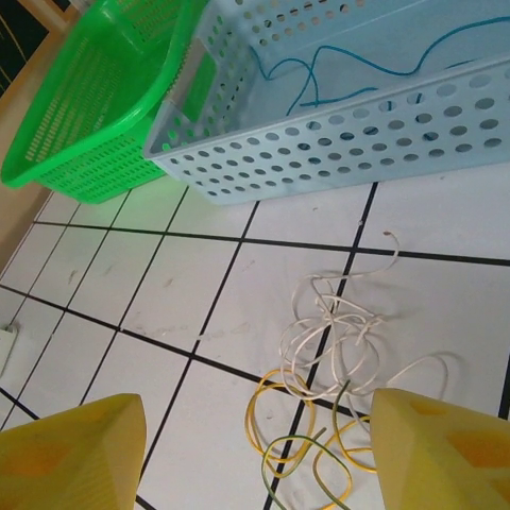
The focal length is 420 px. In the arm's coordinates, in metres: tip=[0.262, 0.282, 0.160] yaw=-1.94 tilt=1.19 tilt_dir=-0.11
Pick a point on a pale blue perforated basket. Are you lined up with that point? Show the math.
Pale blue perforated basket: at (223, 137)
Spot straight below the gripper: (429, 496)
Offset right in the picture ≈ -0.055 m
Offset up in the picture ≈ 0.203 m
Picture right, in the arm's axes = (cos(yaw), sin(yaw)) = (cos(-1.94), sin(-1.94)) = (-0.361, -0.933)
Picture up, in the arm's axes = (-sin(yaw), cos(yaw)) = (0.933, -0.361)
Move = offset right · picture right + offset up · picture up = -0.055 · (-0.361, -0.933) + 0.203 · (0.933, -0.361) = (0.209, -0.022) m
New position = tip + move = (0.262, 0.282) + (0.209, -0.022) = (0.471, 0.260) m
Length of the move = √(0.209² + (-0.022)²) = 0.210 m
Lined up (within 0.02 m)? 0.210 ≥ 0.02, so no
